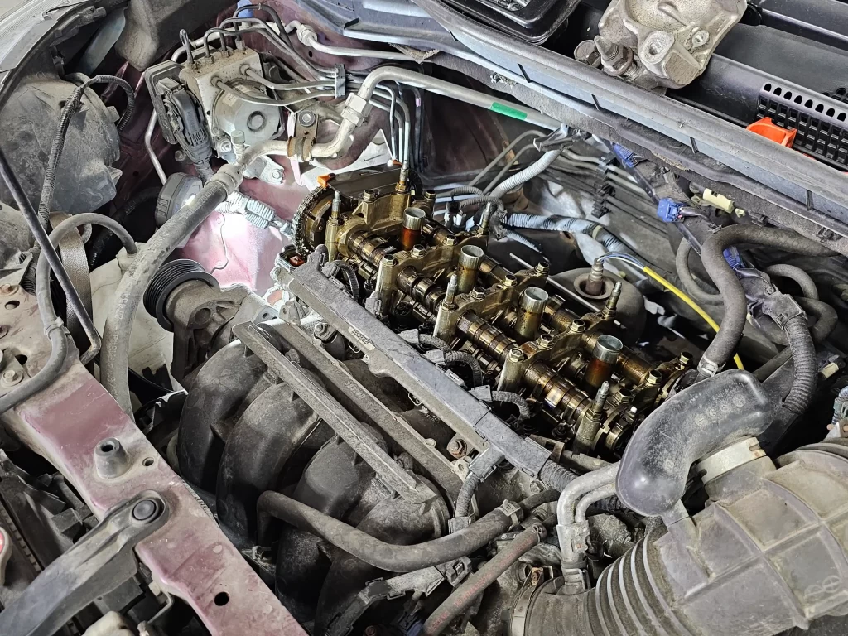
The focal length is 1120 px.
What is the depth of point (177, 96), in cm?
143.1
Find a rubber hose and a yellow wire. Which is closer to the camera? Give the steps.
Rubber hose: pixel (385, 550), depth ~ 99.8 cm
Yellow wire: pixel (689, 303), depth ~ 126.7 cm
Compare the depths: 99.8 < 126.7
Closer to the camera: rubber hose
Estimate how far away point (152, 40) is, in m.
1.451
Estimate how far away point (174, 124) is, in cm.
146.6
